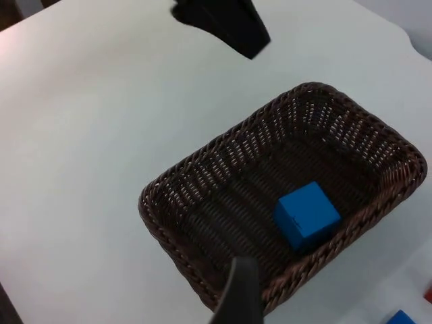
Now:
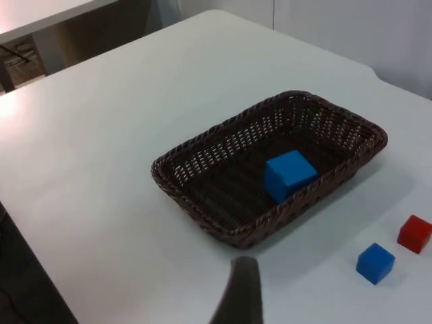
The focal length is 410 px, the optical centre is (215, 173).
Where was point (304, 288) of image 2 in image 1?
out of view
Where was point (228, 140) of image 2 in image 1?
[231, 153]
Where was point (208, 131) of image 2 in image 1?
[207, 145]
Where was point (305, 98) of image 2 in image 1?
[327, 95]
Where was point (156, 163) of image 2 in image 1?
[145, 195]
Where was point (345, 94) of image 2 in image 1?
[373, 72]
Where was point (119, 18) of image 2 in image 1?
out of view
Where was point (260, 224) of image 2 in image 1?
[272, 299]
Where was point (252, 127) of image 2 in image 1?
[260, 134]
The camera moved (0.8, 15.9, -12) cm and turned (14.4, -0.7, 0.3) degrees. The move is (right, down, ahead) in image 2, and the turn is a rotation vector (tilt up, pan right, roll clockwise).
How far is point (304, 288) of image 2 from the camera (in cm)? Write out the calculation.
Match in image 1: out of view, so can't triangulate
Depth ~ 49.6 cm
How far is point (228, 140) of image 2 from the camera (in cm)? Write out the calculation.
Match in image 1: (231, 153)
Lens distortion: small
Corrected for the turn = (231, 153) rotated by (-14.4, 0.7, -0.3) degrees = (237, 257)
Disparity in y = 257 - 140 = 117 px
Pixels from centre = 257 - 173 = 84 px
Depth = (focal length * move down - pixels from centre * move ahead) / disparity = (410 * 15.9 - 84 * (-12)) / 117 = (6519 - (-1008)) / 117 = 7527 / 117 = 64.3 cm
